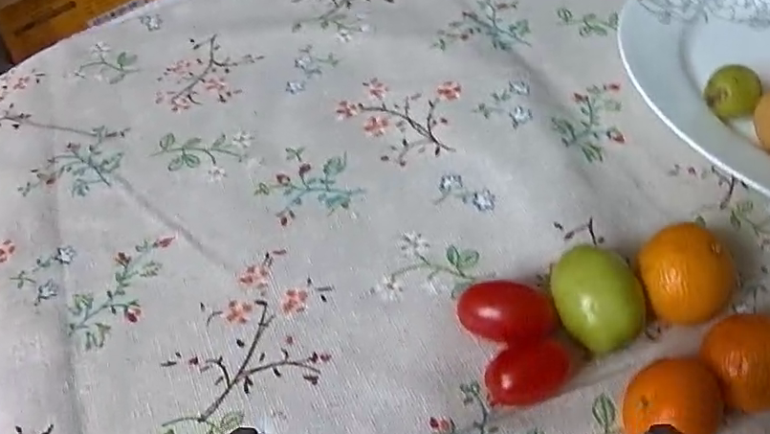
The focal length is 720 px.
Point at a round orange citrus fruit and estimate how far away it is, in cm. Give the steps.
Pixel: (685, 267)
Edge pixels: (670, 225), (705, 321)
Span in the image = √((705 − 670)² + (321 − 225)²) = 102 px
Physical span ≈ 3.3 cm
Distance = focal length × physical span ÷ span in the image = 720 × 3.3 ÷ 102 = 23.3 cm
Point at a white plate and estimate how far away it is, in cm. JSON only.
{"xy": [706, 17], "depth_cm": 33.7}
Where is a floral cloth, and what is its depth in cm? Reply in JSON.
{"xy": [233, 203], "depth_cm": 27.1}
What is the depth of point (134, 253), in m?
0.257
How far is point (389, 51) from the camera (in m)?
0.328
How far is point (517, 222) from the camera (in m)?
0.261
